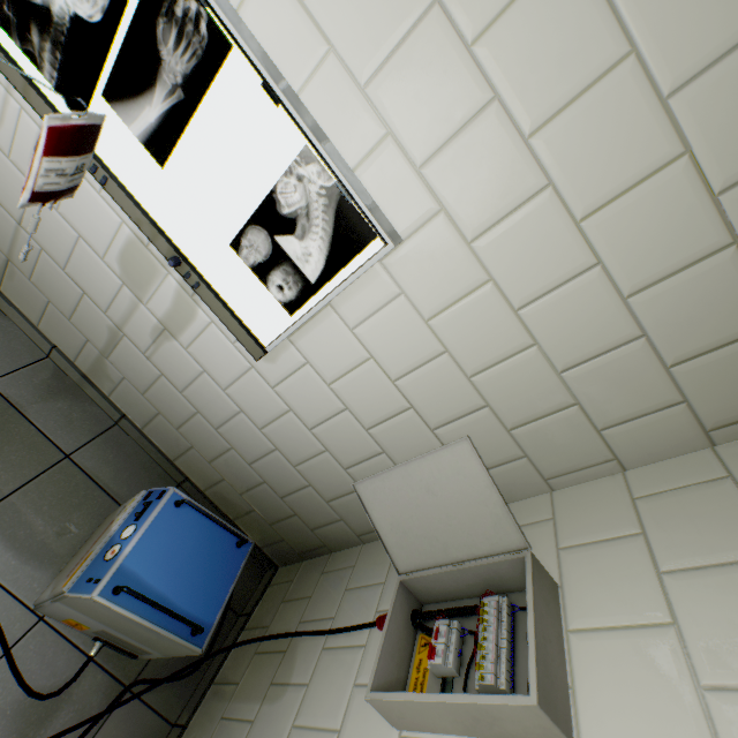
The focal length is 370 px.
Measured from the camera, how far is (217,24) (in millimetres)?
938

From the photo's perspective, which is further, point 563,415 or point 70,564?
point 70,564

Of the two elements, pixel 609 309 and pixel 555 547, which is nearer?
pixel 609 309

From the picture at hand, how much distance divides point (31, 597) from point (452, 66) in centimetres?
247

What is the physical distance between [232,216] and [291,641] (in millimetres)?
1798

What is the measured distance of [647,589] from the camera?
3.06 ft

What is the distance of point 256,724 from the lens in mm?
1417

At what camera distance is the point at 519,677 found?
3.11ft

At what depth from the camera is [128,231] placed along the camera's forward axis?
1.47 metres

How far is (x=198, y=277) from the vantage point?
1.31 metres

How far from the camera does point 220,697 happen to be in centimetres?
169

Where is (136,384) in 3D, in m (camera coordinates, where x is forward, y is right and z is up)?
(1.92, -1.21, -0.08)

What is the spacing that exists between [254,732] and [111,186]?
2.05 m

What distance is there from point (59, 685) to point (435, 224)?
2.31 metres

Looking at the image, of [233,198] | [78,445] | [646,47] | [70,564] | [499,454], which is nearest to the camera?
[646,47]

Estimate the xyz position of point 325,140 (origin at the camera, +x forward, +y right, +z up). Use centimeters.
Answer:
(104, -12, 65)

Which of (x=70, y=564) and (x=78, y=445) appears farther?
(x=78, y=445)

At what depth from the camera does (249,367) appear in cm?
160

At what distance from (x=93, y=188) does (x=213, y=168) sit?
67 cm

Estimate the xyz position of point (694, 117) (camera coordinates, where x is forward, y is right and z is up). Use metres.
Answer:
(0.81, 0.71, 0.55)

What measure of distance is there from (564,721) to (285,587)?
164cm

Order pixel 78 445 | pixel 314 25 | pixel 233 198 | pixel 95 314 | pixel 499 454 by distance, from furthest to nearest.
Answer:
pixel 78 445 > pixel 95 314 > pixel 499 454 > pixel 233 198 > pixel 314 25

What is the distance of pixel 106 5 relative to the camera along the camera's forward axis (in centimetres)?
100
